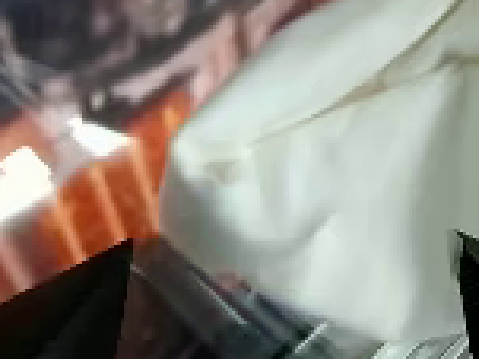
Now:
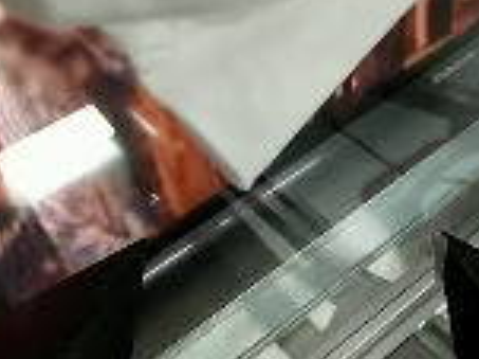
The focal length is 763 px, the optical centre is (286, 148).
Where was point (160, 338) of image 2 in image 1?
out of view
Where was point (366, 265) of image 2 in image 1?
out of view
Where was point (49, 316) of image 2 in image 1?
on the gripper
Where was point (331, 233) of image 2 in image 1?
out of view
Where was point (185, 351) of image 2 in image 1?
out of view
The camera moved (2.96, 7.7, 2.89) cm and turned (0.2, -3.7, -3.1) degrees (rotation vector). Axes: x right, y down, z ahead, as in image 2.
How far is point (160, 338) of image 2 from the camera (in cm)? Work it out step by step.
Match in image 1: out of view, so can't triangulate
Estimated depth ~ 29.1 cm
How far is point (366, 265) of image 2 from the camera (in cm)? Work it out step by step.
Match in image 1: out of view, so can't triangulate
Estimated depth ~ 36.0 cm
